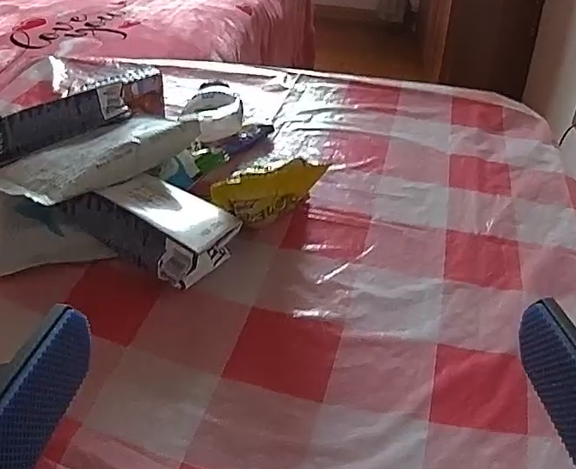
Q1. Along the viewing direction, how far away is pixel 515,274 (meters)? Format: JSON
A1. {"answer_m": 0.347}

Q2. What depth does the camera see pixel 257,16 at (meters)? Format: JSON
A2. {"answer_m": 1.191}

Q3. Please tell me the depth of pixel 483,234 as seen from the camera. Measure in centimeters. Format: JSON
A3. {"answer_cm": 37.9}

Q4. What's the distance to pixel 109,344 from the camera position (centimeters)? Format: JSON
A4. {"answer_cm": 29.4}

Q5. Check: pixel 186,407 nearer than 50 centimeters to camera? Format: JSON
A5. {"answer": true}

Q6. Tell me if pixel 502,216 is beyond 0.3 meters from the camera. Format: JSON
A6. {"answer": true}

